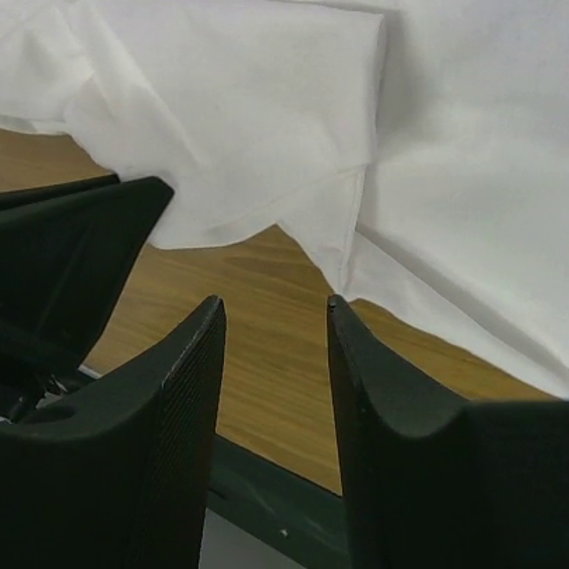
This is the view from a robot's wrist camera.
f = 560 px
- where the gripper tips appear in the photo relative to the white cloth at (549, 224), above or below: below
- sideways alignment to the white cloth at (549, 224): 0.091 meters to the right
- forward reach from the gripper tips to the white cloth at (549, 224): 0.039 meters
